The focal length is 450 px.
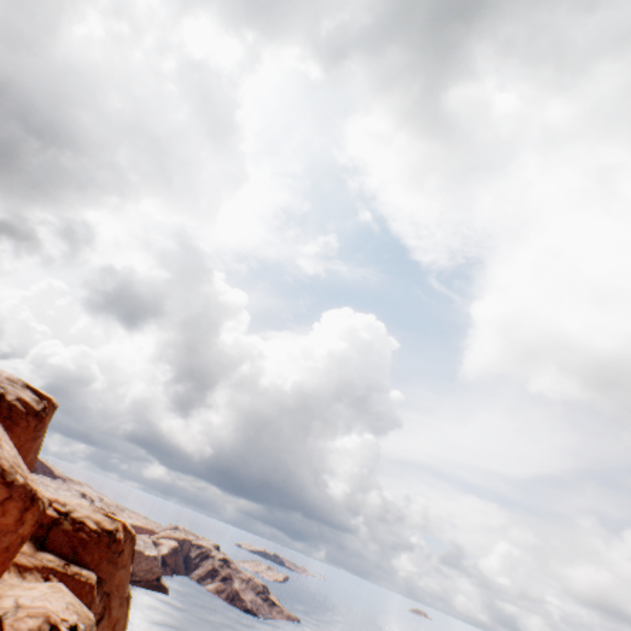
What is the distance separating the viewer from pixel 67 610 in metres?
30.1

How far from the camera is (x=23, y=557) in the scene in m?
38.5

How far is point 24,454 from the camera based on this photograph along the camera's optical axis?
36007mm

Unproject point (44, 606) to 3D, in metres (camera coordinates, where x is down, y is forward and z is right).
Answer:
(18.76, 28.64, -17.65)

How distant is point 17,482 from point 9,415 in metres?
7.60

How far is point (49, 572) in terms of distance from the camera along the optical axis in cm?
3945

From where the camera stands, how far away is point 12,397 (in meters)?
35.1

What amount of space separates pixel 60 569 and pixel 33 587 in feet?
32.6

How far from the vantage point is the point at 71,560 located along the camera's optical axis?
43.2 metres

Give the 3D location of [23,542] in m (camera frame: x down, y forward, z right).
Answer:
(15.29, 29.68, -19.87)

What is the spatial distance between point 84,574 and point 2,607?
15.6 metres

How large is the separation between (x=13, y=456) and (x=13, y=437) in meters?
5.41

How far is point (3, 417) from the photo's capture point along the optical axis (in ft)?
111

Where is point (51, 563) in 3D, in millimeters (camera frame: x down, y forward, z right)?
(22596, 40365, -24263)

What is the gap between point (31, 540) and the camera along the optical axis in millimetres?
40768

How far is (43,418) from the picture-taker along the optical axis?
37726 mm
